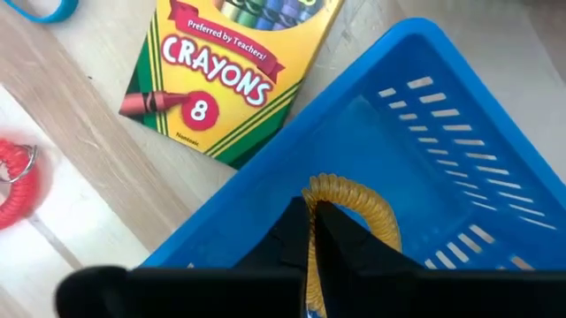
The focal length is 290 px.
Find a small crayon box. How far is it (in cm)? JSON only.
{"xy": [231, 49], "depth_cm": 12.5}
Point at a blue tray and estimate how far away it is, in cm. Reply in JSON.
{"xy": [408, 129], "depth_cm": 13.0}
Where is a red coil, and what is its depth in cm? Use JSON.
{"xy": [16, 207], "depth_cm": 15.2}
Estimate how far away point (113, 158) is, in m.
0.149
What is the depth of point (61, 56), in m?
0.139
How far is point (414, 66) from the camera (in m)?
0.091
